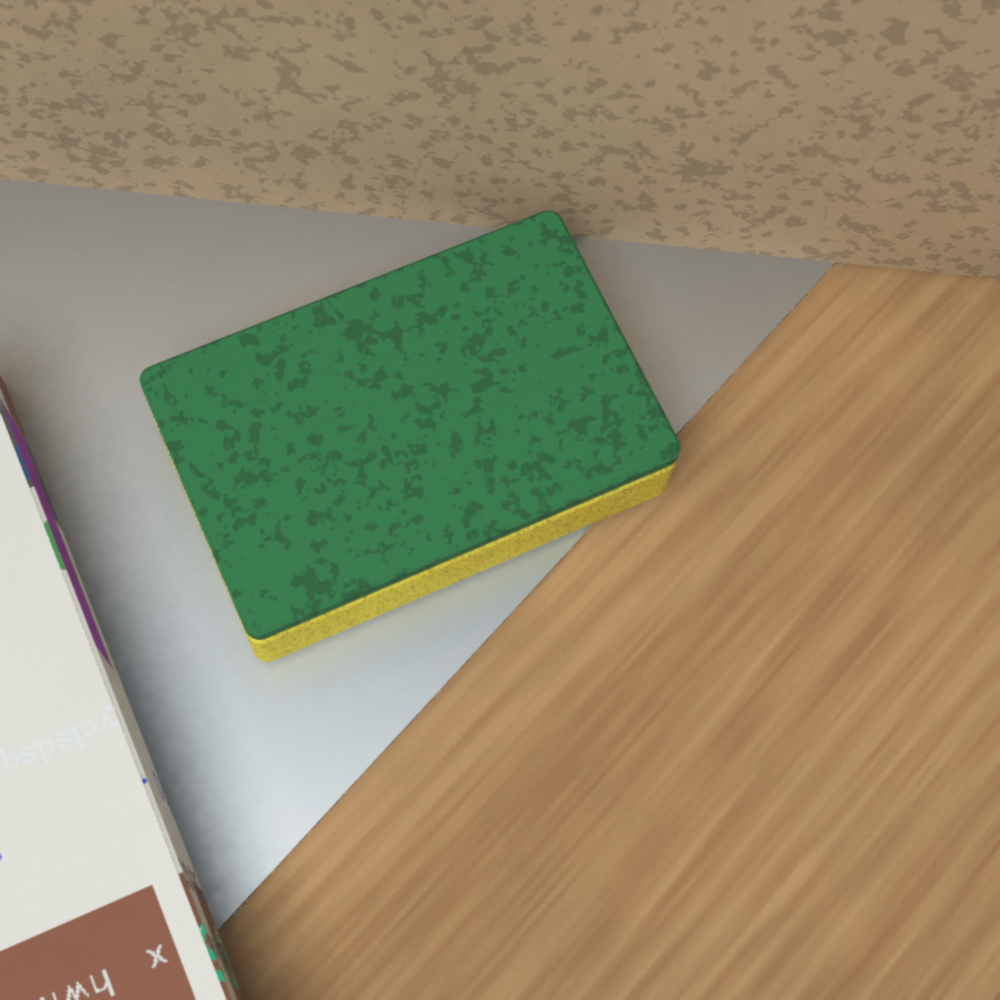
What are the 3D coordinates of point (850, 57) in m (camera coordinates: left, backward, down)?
(-0.073, -0.359, -0.092)

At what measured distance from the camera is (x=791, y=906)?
0.391m

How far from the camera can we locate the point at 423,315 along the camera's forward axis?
40.3cm

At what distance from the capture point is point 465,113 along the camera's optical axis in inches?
15.46

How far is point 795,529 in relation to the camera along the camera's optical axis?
42.1 cm

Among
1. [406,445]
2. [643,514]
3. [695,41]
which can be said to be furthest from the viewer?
[643,514]

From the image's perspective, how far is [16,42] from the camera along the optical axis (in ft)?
1.253

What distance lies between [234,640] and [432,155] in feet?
0.406

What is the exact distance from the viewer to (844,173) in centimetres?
40.2

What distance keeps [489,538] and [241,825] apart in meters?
0.086

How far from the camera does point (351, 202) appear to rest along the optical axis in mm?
436

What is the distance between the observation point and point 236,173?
1.404 ft

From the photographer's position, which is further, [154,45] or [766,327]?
[766,327]

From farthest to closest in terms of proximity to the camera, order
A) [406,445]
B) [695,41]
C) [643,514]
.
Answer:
1. [643,514]
2. [406,445]
3. [695,41]

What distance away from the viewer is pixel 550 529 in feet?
1.322

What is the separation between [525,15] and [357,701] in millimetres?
158

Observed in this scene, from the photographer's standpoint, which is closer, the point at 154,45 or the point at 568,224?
the point at 154,45

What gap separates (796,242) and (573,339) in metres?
0.071

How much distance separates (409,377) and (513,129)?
0.202ft

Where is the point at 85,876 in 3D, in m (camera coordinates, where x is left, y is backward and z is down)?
(0.084, -0.353, 0.077)

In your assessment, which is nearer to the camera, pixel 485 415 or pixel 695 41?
pixel 695 41

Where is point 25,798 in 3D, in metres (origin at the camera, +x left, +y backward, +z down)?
(0.098, -0.357, 0.062)

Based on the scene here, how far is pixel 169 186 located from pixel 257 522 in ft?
0.339
